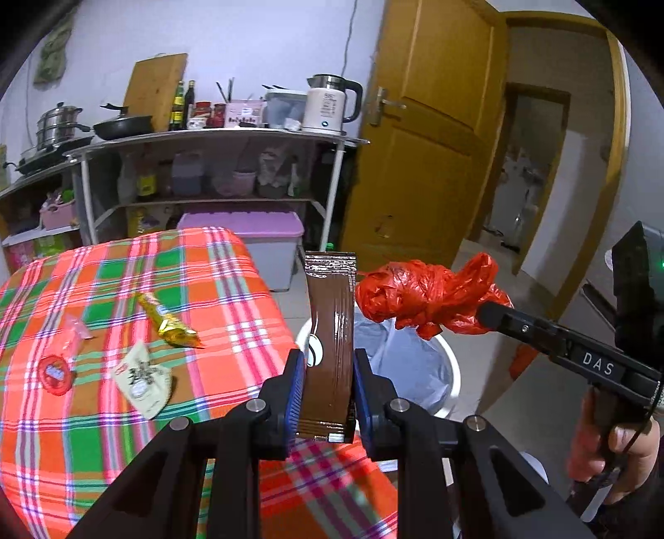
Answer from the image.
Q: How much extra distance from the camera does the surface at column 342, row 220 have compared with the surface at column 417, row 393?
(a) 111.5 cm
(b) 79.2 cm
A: b
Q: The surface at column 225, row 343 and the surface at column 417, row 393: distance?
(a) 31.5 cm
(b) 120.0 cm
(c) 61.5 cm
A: a
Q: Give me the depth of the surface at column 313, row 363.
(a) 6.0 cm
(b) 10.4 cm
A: b
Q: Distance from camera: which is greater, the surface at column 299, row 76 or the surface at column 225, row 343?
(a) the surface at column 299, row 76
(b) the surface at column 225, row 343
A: a
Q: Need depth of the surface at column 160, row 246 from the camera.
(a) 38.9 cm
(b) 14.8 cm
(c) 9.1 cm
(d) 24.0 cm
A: a
